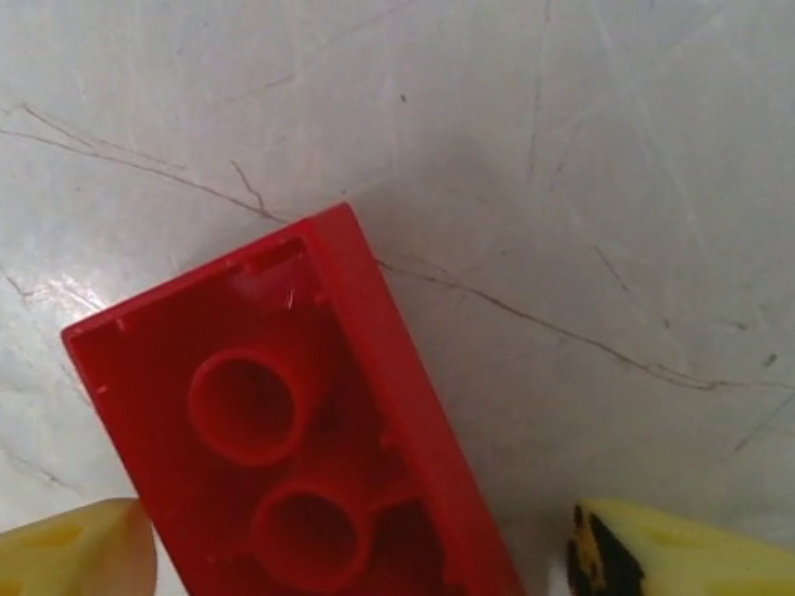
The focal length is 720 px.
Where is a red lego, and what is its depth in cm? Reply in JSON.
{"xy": [267, 401], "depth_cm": 8.4}
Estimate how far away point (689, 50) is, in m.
0.081
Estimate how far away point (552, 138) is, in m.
0.086
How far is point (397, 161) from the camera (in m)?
0.090
